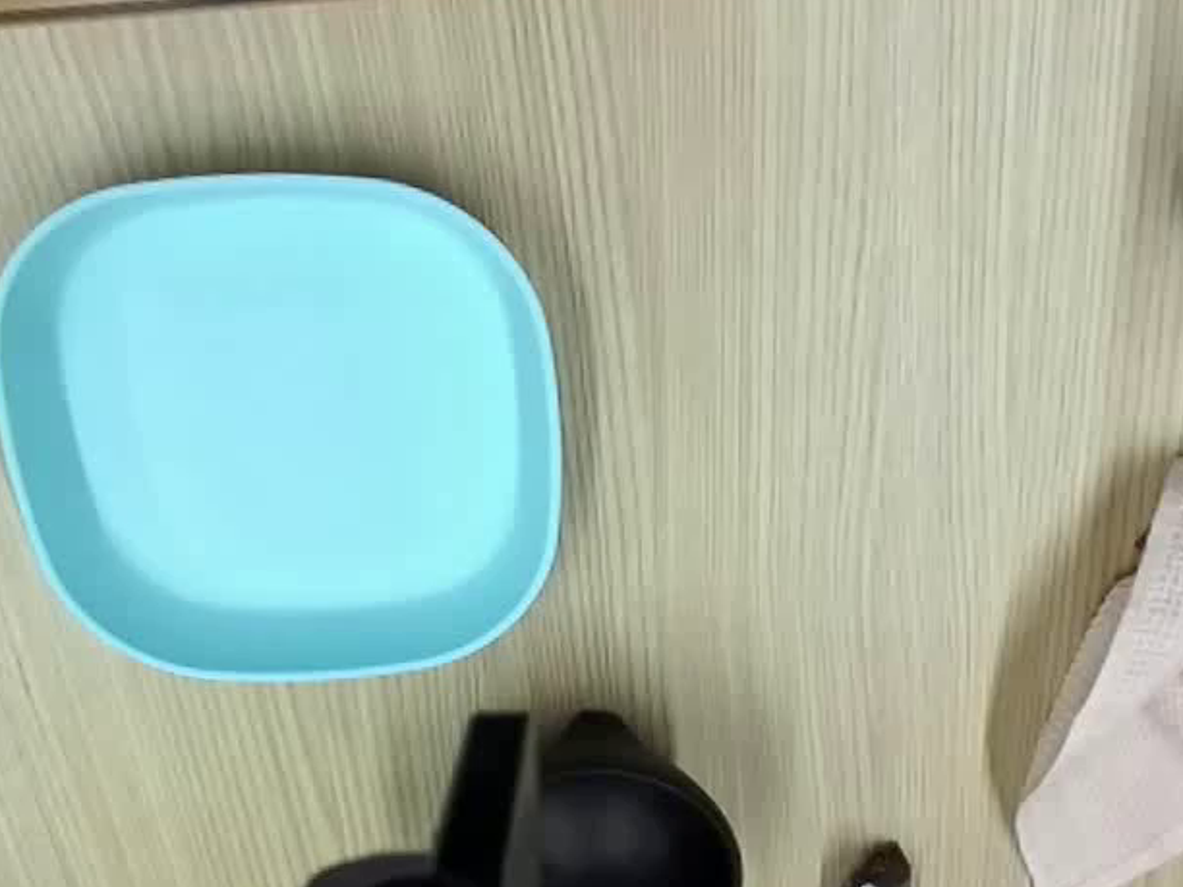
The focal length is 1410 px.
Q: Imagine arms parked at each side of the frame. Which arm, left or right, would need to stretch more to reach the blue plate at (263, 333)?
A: right
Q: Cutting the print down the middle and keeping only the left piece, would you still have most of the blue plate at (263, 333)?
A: yes
